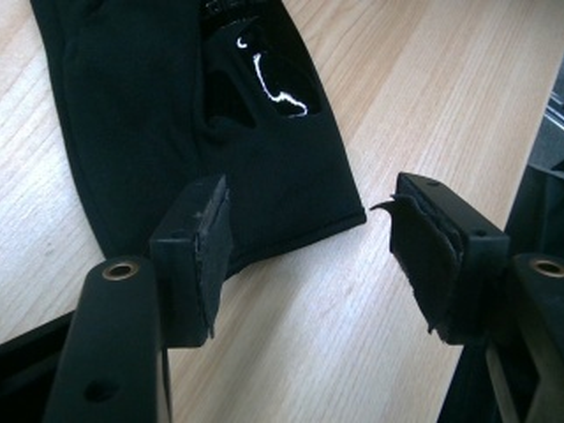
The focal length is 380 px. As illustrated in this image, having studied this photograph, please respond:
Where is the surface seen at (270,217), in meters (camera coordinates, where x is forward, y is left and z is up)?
(0.142, 0.004, -0.002)

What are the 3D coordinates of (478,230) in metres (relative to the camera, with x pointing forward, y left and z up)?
(0.077, -0.040, -0.004)

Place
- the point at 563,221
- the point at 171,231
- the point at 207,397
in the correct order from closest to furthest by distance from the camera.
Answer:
the point at 171,231 < the point at 207,397 < the point at 563,221

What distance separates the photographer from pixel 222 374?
0.435 ft

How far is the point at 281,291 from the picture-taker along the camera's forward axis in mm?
145

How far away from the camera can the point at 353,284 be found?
15.2 centimetres

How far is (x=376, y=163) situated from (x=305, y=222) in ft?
0.164

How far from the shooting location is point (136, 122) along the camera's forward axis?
0.455 feet

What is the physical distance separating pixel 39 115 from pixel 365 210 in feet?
0.438

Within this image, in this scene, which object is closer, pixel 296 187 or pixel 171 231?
pixel 171 231

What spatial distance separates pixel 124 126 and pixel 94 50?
0.102ft

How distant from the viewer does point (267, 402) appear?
0.133 m

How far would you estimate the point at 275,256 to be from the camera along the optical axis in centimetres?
14.3

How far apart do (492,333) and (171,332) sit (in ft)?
0.218

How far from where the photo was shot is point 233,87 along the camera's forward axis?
0.151 metres

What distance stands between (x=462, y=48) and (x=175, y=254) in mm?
200

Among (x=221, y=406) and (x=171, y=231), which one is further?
(x=221, y=406)

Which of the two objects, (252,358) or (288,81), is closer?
(252,358)

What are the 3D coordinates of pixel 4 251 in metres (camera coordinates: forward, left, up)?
(0.128, 0.093, -0.013)

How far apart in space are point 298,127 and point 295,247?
0.048 m

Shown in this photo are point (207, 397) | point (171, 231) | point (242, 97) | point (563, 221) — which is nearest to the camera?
point (171, 231)

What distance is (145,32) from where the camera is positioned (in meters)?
0.147

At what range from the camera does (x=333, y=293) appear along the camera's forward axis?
0.491 ft
